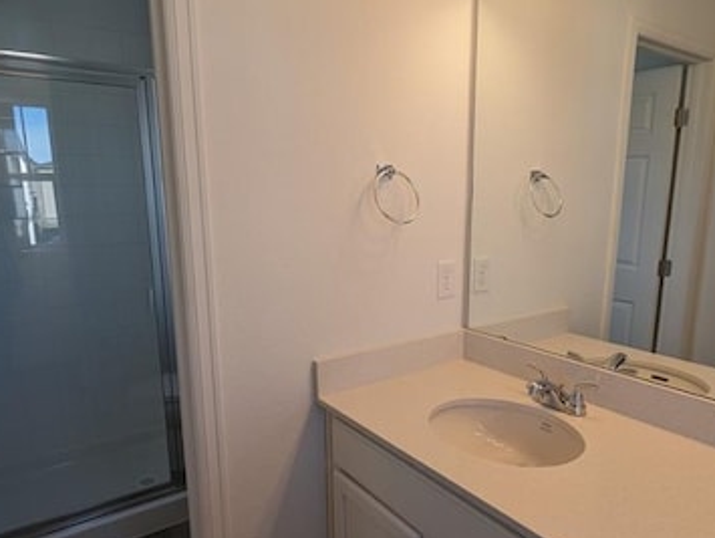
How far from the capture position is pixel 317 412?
1.49m

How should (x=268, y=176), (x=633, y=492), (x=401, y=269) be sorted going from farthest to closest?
(x=401, y=269) → (x=268, y=176) → (x=633, y=492)

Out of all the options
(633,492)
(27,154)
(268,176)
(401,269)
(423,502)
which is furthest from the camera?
(27,154)

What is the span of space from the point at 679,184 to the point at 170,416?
2.29 m

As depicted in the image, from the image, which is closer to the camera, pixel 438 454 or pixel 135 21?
pixel 438 454

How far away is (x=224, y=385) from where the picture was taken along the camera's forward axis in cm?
134

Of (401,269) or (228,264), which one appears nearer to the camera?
(228,264)

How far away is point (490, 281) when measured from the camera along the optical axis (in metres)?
1.73

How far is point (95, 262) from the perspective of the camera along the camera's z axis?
268 cm

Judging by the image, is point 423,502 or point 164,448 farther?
point 164,448

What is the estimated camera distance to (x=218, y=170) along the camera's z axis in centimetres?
127

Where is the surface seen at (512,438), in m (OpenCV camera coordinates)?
(0.44, 0.48, 1.43)

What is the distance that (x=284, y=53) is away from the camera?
1.33m

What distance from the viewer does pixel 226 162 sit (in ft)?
4.18

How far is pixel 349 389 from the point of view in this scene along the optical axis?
1508 mm

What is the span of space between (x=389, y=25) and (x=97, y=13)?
5.74 feet

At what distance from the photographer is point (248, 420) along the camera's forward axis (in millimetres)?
1379

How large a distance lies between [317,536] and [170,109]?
3.99 ft

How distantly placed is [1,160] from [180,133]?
169cm

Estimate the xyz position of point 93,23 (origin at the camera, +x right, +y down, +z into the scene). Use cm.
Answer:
(-119, -111, 256)

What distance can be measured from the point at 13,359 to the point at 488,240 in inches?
88.2

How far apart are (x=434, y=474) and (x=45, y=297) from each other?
2.27m

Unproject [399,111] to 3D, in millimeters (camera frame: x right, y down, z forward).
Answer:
(127, -441, 1520)
